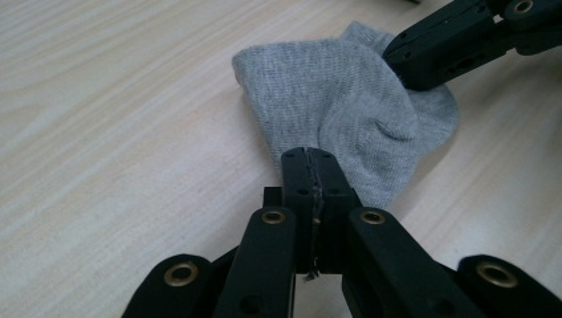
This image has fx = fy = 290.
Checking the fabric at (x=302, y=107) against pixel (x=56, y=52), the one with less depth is the fabric at (x=302, y=107).
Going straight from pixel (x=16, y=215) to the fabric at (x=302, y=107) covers one hundred twenty millimetres.
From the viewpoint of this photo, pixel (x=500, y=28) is one hundred one millimetres away.
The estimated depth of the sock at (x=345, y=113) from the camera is one hundred twelve millimetres.
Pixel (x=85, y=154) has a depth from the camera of one hundred twenty-five millimetres.
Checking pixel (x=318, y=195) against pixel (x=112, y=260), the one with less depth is pixel (x=318, y=195).
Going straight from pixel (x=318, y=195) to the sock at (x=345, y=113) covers fifty millimetres.
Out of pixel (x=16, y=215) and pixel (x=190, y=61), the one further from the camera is pixel (x=190, y=61).
